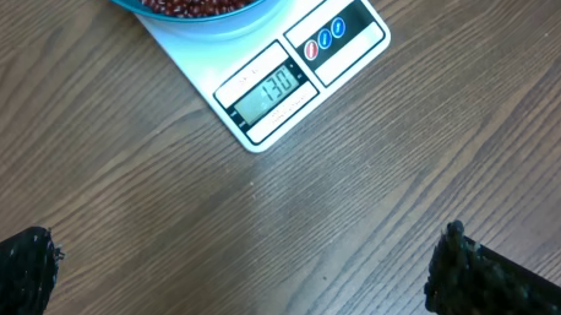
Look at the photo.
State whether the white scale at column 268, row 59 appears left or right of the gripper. right
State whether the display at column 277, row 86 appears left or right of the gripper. right
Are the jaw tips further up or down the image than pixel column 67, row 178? down
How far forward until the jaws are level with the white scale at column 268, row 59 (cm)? 22.8 centimetres
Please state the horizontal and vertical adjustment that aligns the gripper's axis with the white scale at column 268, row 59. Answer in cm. 1.5 centimetres to the right; 3.0 centimetres down
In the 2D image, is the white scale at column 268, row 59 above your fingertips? yes
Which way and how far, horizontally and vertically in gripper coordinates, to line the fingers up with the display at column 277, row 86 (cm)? 2.2 centimetres to the right; 5.0 centimetres down
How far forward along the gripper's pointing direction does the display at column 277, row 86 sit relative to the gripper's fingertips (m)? 0.222 metres
